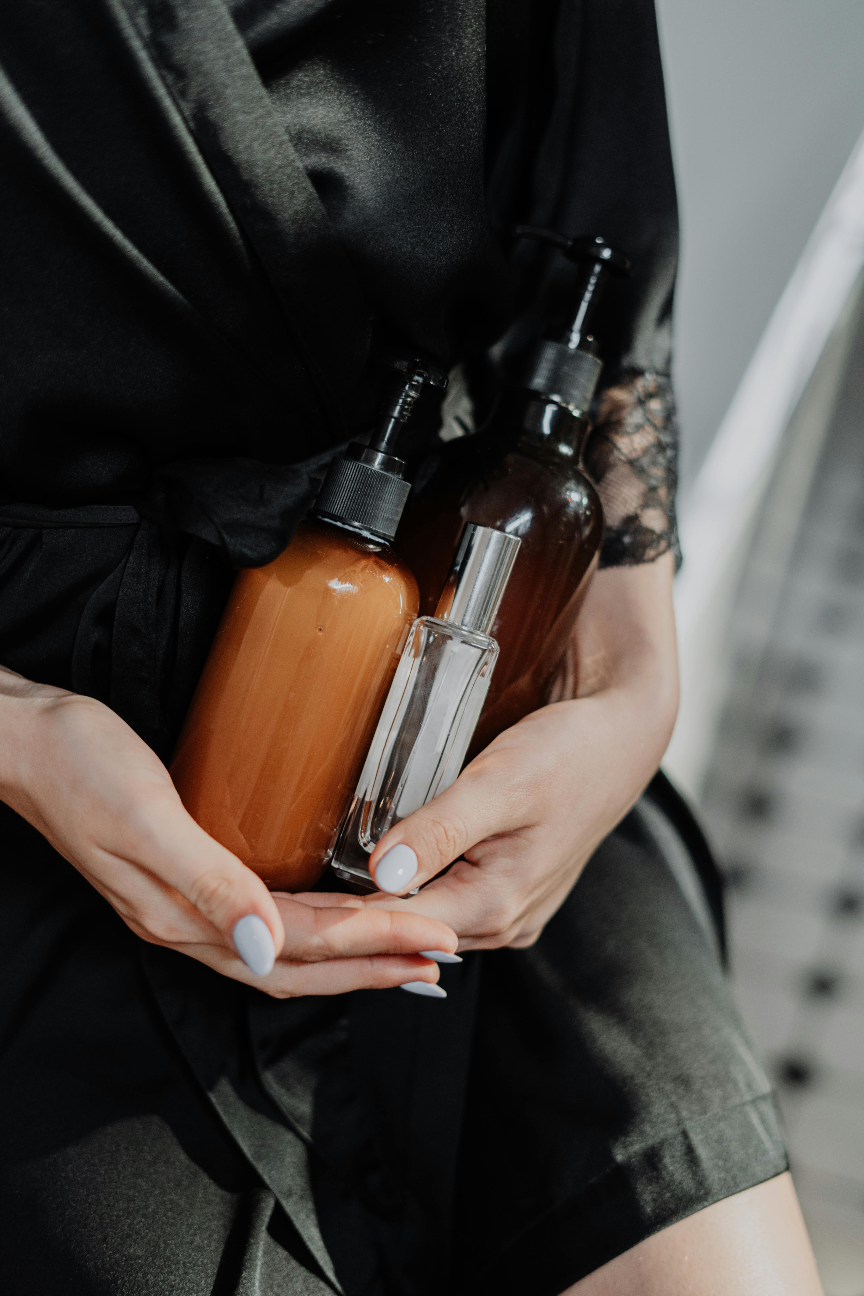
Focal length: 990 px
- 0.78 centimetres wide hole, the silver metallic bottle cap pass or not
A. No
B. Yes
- A
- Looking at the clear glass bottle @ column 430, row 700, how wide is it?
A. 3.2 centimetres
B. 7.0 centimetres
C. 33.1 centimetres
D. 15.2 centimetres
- A
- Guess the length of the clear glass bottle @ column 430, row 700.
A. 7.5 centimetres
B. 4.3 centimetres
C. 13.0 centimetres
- C
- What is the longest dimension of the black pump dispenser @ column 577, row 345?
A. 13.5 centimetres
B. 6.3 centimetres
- B
